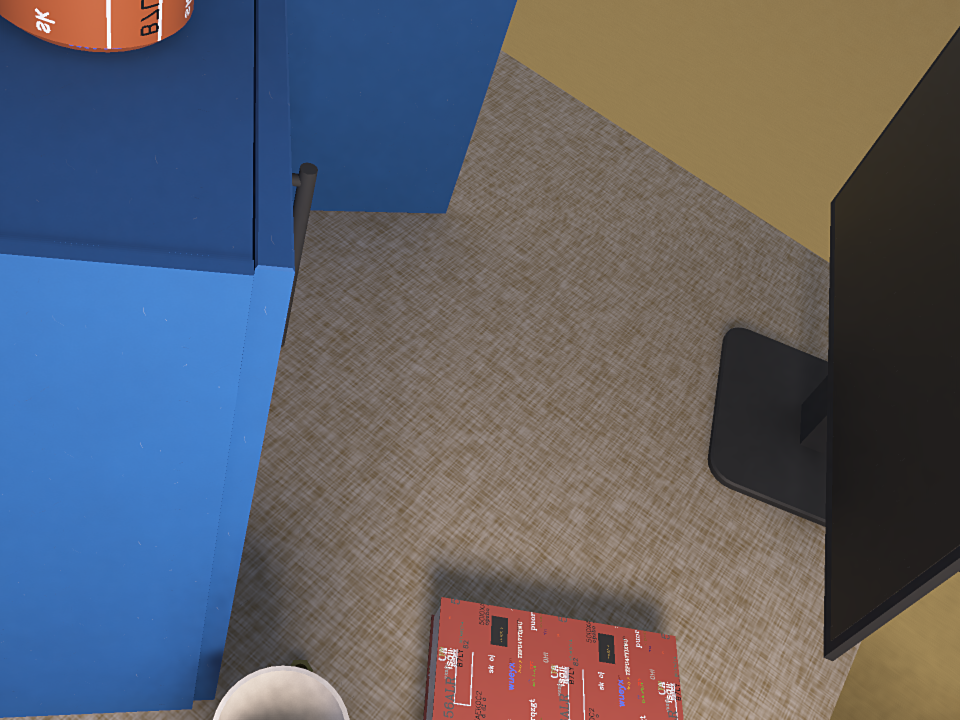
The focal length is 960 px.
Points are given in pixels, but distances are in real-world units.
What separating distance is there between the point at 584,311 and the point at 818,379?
0.264m

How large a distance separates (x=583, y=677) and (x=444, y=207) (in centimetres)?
52.7

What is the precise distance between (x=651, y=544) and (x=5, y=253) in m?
0.646

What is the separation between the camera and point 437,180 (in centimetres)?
100.0

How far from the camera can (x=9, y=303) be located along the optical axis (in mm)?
329

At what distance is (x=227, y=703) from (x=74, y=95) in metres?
0.355

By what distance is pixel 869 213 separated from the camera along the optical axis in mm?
993

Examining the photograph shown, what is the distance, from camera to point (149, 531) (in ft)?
1.513

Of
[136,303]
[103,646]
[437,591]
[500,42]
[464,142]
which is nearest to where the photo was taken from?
[136,303]

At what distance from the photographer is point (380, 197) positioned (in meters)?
0.999

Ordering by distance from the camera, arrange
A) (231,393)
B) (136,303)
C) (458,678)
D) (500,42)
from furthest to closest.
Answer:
(500,42), (458,678), (231,393), (136,303)

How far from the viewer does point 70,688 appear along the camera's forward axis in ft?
1.956

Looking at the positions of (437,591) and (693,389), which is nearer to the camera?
(437,591)

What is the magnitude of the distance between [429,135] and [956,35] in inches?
20.99

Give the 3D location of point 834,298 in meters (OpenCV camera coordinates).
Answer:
(0.368, -0.064, 0.995)

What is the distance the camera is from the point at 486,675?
692 millimetres

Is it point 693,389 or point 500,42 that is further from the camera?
point 693,389

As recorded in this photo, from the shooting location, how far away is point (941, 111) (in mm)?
914

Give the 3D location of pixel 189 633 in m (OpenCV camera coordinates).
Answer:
(-0.169, 0.159, 0.558)

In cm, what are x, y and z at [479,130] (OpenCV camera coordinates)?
(-0.1, -27.8, 116.0)

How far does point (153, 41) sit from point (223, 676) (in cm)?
45.3

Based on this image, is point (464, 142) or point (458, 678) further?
point (464, 142)

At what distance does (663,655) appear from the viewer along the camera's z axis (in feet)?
2.435
